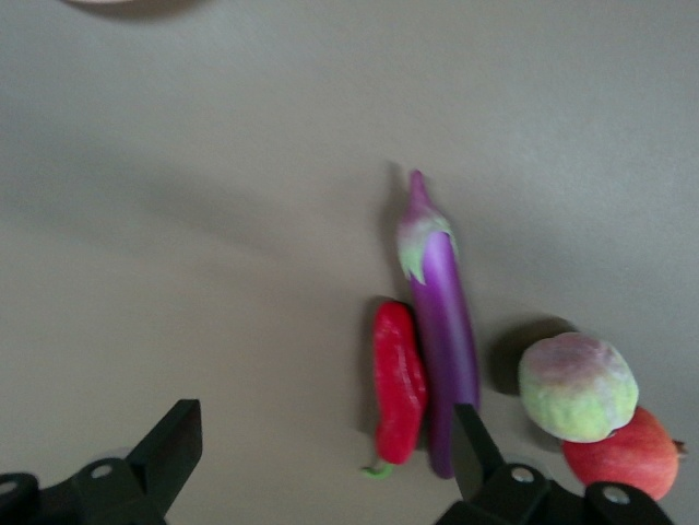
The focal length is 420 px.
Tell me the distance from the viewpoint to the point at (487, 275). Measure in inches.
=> It's roughly 12.7 in from the lens.
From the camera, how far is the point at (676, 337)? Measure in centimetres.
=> 34.2 cm from the camera.
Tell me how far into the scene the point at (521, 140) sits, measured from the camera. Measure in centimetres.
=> It's roughly 28.6 cm from the lens.
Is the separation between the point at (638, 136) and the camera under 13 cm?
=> No.
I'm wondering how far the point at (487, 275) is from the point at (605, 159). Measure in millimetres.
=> Roughly 113 mm in a straight line.
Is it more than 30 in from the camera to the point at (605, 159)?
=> No.
